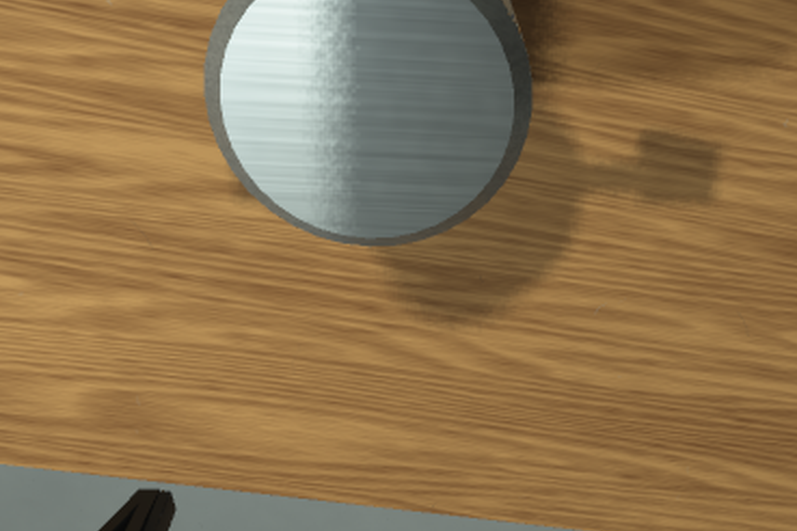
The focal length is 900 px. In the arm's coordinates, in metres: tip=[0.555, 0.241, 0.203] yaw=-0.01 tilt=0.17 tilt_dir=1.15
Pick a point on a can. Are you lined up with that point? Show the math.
Can: at (372, 70)
Where the gripper would land: (466, 106)
Error right in the image ≈ -0.020 m
Error up in the image ≈ 0.047 m
Image right, in the arm's axes = (cos(yaw), sin(yaw)) = (cos(-0.01), sin(-0.01)) = (1.000, -0.010)
Image up, in the arm's axes = (-sin(yaw), cos(yaw)) = (0.010, 1.000)
Move = error right * image right + error up * image up = -0.020 * (1.000, -0.010) + 0.047 * (0.010, 1.000) = (-0.020, 0.047) m
Target = tip + move = (0.555, 0.241) + (-0.020, 0.047) = (0.535, 0.288) m
Distance to move = sqrt((-0.020)^2 + 0.047^2) = 0.051 m
Lined up (within 0.02 m)? 0.051 >= 0.02, so no
